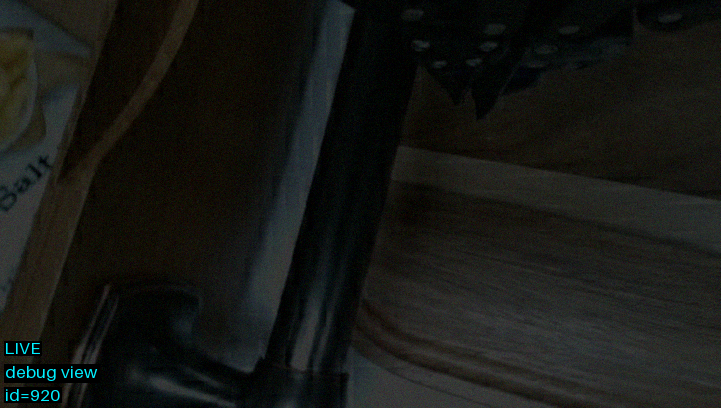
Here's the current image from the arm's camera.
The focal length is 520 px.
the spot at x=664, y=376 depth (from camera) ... 17.8 cm
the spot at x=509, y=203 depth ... 19.8 cm
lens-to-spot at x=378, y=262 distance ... 20.4 cm
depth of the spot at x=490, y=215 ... 19.9 cm
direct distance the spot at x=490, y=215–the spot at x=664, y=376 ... 7.9 cm
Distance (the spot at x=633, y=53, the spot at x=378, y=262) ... 12.6 cm
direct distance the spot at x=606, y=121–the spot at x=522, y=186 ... 3.9 cm
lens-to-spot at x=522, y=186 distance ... 19.8 cm
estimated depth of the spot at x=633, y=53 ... 20.1 cm
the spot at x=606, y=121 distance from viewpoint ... 19.7 cm
